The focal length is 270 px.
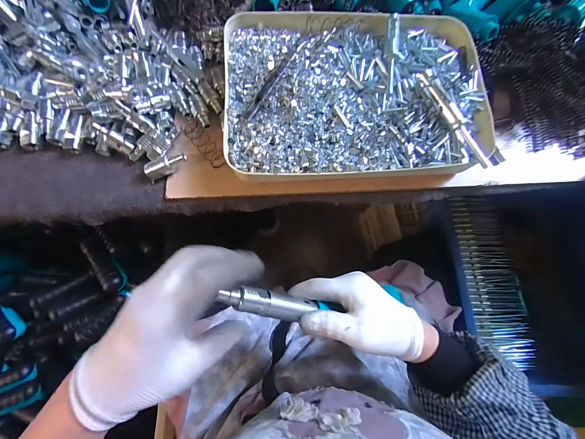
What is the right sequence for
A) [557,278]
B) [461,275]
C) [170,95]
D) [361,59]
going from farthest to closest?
[557,278]
[461,275]
[170,95]
[361,59]

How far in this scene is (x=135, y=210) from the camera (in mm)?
352

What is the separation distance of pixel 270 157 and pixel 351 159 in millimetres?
94

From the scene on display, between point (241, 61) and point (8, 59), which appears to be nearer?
point (241, 61)

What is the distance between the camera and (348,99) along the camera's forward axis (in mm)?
328

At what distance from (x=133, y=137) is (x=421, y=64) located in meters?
0.39

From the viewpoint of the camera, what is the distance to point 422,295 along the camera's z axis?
1.555 feet

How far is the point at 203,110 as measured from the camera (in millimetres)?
374

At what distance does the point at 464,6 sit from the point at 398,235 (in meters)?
0.46

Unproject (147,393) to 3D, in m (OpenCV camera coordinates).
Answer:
(-0.100, 0.120, 0.186)

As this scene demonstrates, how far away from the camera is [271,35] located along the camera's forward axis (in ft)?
1.19

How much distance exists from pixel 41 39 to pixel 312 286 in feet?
1.74

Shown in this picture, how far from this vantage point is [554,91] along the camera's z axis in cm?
37.0

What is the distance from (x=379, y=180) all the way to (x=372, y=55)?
6.14 inches

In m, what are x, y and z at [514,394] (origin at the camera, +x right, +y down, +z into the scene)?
(0.211, 0.166, 0.250)

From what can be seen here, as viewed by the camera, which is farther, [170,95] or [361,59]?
[170,95]

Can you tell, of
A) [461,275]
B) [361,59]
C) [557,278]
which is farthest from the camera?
[557,278]

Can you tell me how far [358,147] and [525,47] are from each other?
289mm

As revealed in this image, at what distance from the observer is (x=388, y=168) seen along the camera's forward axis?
31.3cm

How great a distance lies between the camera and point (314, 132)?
12.34 inches

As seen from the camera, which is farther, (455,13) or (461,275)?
(461,275)

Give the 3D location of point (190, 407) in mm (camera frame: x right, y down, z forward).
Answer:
(-142, 264, 375)

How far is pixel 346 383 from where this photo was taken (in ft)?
1.21
